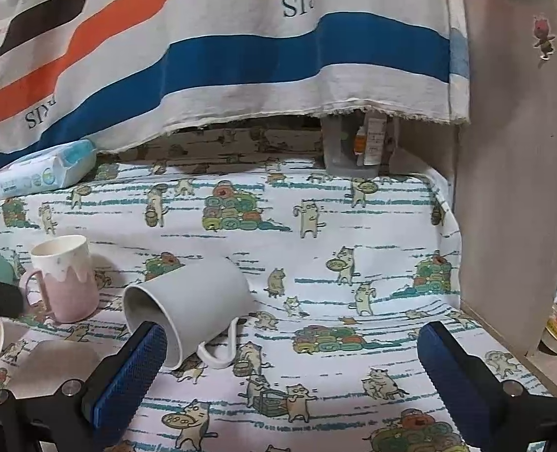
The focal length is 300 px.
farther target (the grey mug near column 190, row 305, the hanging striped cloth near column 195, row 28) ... the hanging striped cloth
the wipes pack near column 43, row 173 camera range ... 13.9 in
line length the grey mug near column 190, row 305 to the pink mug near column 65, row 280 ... 6.9 in
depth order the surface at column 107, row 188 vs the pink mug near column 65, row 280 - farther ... the surface at column 107, row 188
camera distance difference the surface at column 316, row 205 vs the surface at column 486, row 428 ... 13.0 in
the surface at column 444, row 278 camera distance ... 15.4 in
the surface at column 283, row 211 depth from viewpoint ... 14.9 in
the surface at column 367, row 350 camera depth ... 10.7 in
